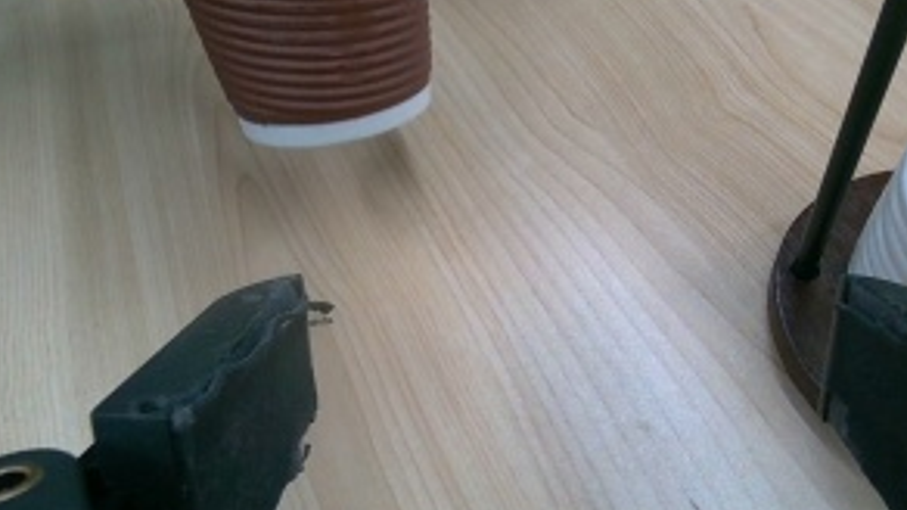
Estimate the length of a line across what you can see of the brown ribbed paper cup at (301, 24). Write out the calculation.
Physical span ≈ 6.2 cm
Edge pixels: (197, 24), (427, 24)
Span in the image = 427 − 197 = 230 px
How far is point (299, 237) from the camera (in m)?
0.245
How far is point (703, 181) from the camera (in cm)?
24.1
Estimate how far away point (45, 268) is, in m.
0.249
